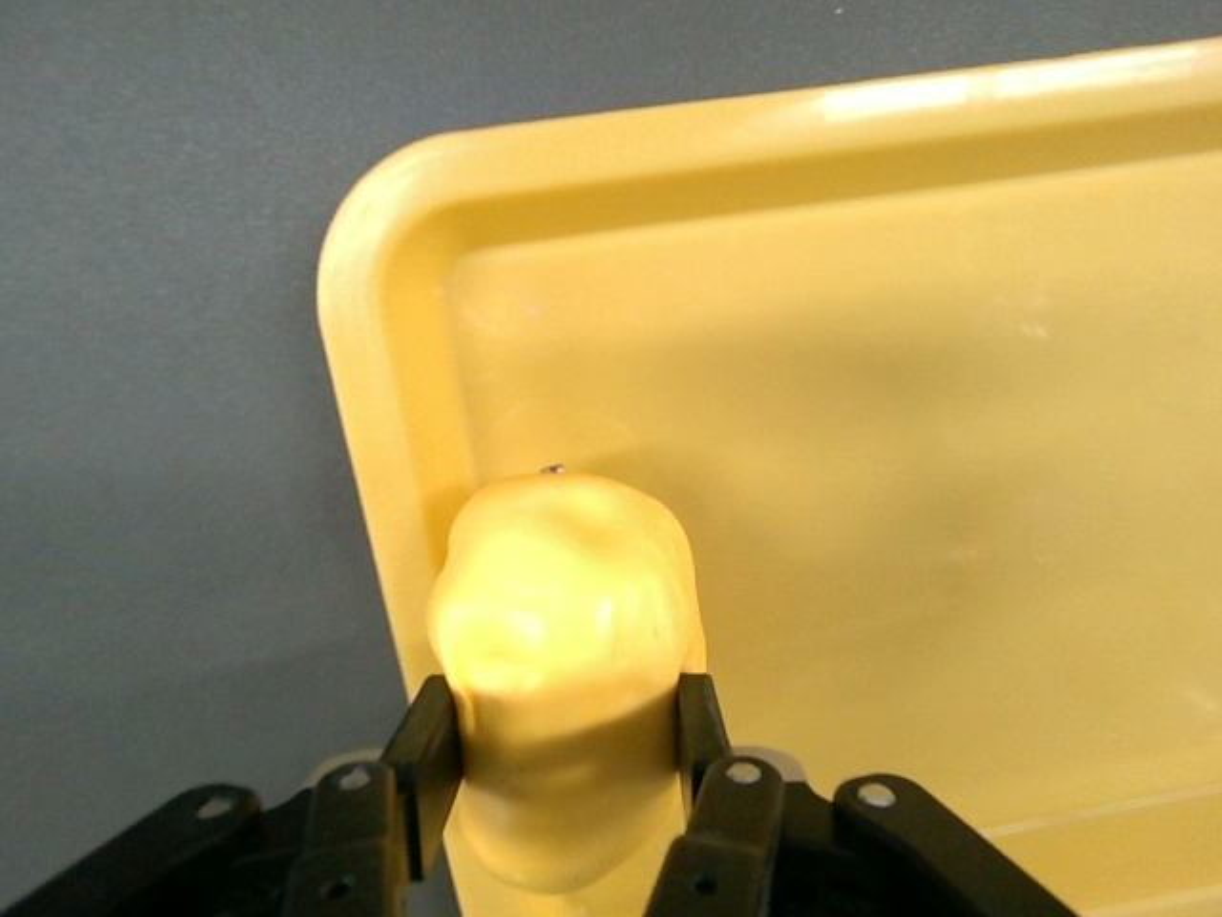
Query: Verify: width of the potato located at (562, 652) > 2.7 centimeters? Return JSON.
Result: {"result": true}
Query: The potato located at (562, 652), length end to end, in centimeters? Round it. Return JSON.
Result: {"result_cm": 9}
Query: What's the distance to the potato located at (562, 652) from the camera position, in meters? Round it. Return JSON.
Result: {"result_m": 0.14}
